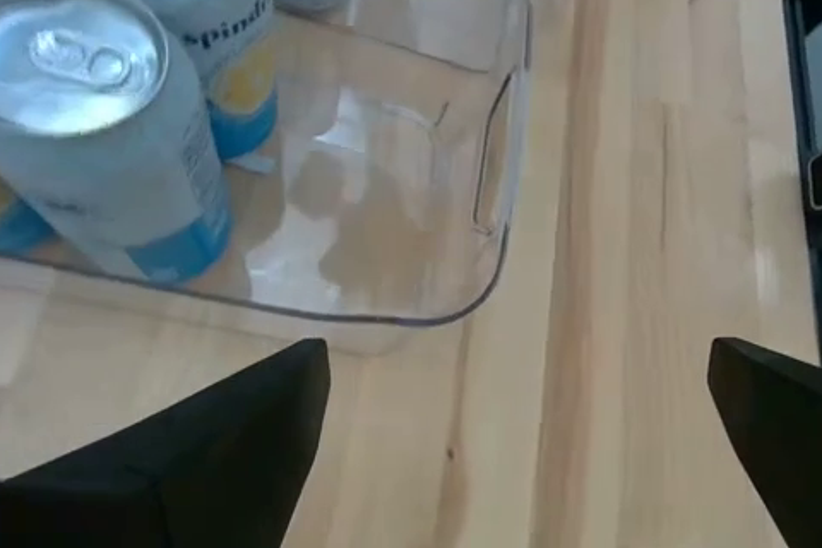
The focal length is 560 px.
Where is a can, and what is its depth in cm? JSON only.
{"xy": [74, 91], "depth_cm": 14.9}
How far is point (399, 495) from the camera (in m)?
0.258
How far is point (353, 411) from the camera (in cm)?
26.5
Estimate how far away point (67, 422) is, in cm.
23.0
